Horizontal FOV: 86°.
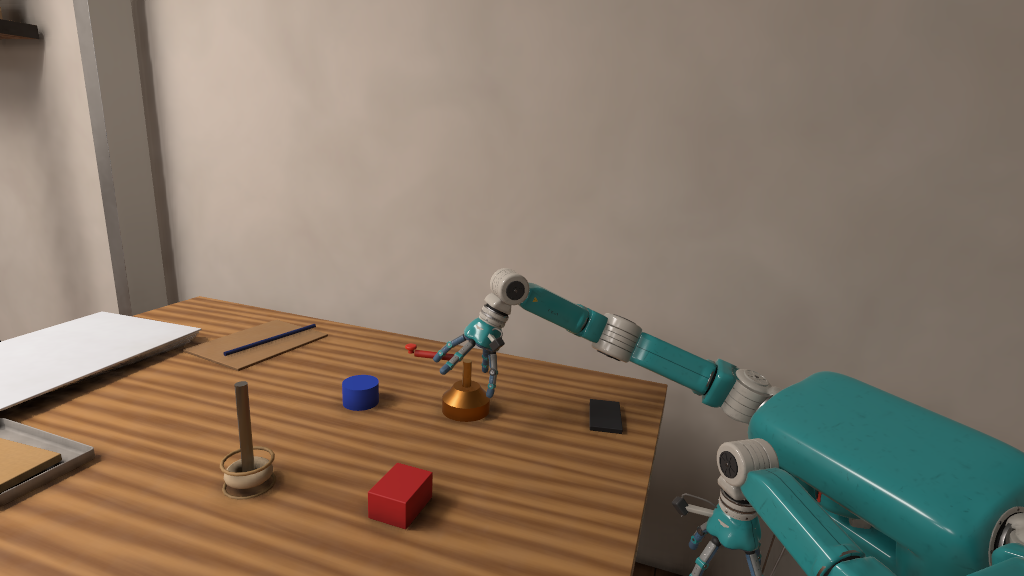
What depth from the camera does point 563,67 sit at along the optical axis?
1.528 metres

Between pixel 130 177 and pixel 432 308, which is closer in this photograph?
pixel 432 308

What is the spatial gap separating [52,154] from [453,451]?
7.709 ft

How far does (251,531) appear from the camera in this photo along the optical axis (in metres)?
0.846

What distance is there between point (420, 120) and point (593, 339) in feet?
3.035

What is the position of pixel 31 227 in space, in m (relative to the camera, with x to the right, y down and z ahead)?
(-2.149, -0.271, 2.461)

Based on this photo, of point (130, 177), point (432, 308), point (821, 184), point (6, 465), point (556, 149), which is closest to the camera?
point (6, 465)

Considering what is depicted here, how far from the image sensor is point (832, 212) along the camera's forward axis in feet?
4.570

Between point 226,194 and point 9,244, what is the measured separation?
136.8 cm

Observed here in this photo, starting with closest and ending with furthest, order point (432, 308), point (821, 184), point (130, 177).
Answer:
point (821, 184) < point (432, 308) < point (130, 177)

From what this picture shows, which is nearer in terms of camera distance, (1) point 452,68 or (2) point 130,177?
(1) point 452,68

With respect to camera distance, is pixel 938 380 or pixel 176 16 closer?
pixel 938 380

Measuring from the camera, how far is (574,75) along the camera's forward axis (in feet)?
4.998

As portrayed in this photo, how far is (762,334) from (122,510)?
1479 mm

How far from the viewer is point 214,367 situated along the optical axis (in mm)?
1389

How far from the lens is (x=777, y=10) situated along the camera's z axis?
1.329 meters

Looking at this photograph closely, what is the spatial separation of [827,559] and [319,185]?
174.5 centimetres

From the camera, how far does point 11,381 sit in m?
1.189

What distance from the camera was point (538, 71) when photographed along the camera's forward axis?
5.097 ft

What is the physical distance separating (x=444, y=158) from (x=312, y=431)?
932 mm

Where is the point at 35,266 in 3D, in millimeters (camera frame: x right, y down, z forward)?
(-2180, -98, 2517)

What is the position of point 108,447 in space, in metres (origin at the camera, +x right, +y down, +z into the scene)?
(-0.760, 0.300, 1.036)

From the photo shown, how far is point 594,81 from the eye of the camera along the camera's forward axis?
4.952ft
